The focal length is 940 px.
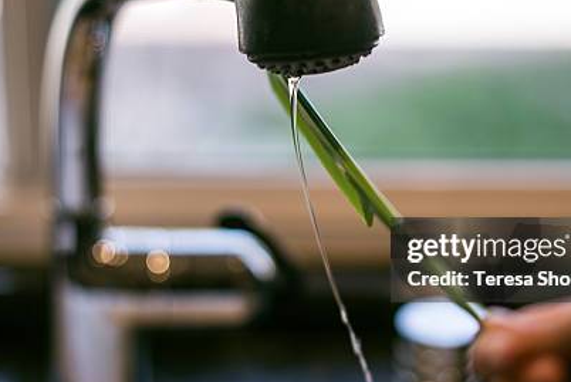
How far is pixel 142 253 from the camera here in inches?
25.8

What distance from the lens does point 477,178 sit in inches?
34.8

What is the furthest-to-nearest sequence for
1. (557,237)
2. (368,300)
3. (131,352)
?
1. (368,300)
2. (131,352)
3. (557,237)

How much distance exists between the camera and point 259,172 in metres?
0.92

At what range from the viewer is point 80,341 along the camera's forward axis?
685mm

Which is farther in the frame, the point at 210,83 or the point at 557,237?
the point at 210,83

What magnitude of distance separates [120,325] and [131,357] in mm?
31

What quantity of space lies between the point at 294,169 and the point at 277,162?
0.07ft

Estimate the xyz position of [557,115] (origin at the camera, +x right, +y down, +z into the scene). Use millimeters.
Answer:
(260, -72, 892)

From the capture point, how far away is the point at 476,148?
2.96 feet

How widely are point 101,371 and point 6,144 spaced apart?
339 mm

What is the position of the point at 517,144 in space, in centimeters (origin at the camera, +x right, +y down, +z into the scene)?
(22, -4, 90)

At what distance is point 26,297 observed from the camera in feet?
2.86

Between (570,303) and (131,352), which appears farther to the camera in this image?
(131,352)

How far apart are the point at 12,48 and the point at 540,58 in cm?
50

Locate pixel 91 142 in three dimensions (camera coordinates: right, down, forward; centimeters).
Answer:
(-13, -3, 65)

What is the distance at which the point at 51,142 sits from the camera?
0.66m

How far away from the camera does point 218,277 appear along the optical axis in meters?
0.65

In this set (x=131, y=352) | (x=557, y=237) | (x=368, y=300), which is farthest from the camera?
(x=368, y=300)

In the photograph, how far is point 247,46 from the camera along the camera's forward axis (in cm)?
39

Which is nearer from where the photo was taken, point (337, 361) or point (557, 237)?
point (557, 237)

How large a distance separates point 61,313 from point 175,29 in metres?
0.33

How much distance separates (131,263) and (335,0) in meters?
0.34
